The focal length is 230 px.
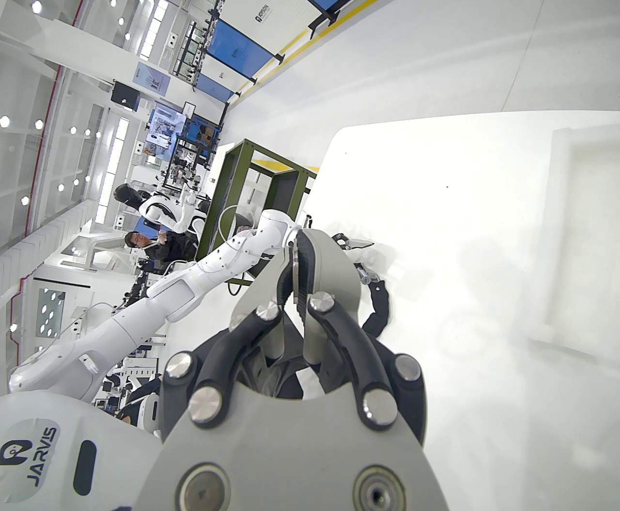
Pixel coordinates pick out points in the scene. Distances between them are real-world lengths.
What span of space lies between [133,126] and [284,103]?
3.825 metres

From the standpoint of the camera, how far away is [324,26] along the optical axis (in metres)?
2.490

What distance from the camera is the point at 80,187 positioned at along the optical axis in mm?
4729

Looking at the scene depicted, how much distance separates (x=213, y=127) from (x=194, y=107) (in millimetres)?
469

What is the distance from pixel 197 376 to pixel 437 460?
434mm

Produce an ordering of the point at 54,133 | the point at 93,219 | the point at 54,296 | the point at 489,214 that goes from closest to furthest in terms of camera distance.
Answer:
1. the point at 489,214
2. the point at 54,133
3. the point at 54,296
4. the point at 93,219

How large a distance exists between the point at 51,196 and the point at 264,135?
14.016 feet

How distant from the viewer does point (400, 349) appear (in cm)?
40.5

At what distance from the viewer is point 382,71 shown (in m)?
1.563

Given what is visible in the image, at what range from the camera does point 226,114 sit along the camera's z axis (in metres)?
4.851

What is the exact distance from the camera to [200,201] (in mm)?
2279

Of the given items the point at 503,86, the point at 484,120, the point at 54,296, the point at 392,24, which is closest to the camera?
the point at 484,120

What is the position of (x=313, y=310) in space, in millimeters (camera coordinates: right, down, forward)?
(6, 24, 86)

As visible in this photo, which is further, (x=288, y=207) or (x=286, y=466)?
(x=288, y=207)

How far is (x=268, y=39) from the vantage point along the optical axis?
3057mm

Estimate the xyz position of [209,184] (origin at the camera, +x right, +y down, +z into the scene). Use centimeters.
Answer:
(-85.9, -60.4, 224.6)

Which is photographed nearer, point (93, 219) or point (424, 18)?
point (424, 18)

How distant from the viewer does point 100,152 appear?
470.8cm

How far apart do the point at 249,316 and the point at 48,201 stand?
6.157m

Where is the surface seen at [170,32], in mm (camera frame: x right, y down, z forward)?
(-2412, -4098, 4148)

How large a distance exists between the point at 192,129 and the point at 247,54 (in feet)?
5.586

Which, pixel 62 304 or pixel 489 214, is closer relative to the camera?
pixel 489 214

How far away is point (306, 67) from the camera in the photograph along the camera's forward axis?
2.676 meters
